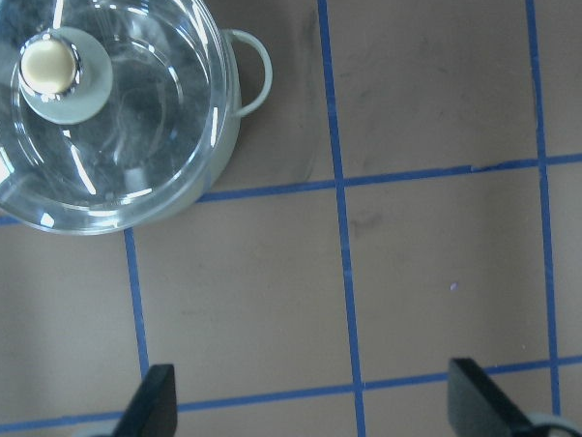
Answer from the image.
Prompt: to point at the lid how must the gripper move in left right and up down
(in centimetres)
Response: 15.0 left; 13.5 up

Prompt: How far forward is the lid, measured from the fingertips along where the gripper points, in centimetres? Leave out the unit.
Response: 20.0

